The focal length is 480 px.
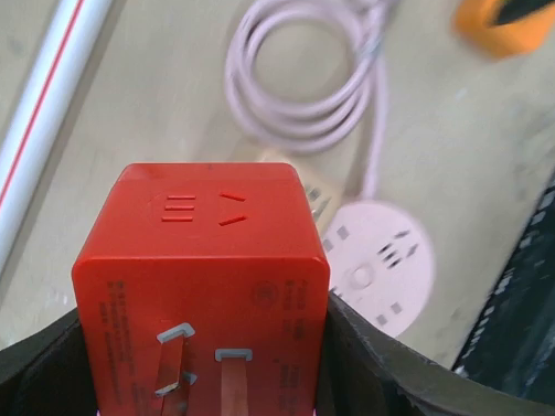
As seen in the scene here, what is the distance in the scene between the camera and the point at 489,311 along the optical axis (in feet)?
1.216

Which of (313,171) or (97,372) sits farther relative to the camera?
(313,171)

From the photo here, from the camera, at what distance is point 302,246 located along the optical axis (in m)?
0.105

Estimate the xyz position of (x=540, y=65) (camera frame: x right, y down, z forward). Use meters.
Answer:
(0.185, -0.101, 0.351)

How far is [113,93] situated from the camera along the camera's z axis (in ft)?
0.940

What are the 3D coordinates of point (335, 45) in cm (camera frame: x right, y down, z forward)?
(3.7, -10.5, 31.5)

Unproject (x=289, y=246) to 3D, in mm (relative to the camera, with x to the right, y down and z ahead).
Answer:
(2, 9, 105)

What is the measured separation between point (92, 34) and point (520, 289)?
1.145 ft

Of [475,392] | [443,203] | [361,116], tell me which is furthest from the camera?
[443,203]

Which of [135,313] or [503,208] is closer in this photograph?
[135,313]

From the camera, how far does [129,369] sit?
10.7 cm

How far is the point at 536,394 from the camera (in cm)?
38.6

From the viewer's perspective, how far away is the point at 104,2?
0.261 m

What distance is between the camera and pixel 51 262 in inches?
11.50

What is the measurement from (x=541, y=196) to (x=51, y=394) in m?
0.378

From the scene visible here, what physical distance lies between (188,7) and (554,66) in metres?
0.261

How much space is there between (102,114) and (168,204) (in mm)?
194

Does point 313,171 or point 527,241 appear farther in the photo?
point 527,241

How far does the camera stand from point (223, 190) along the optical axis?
130mm

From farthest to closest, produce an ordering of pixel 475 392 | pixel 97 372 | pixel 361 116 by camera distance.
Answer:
pixel 361 116, pixel 97 372, pixel 475 392

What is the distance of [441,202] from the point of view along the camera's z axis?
1.147ft

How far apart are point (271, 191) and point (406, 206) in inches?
9.13

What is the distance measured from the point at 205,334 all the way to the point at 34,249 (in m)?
0.229
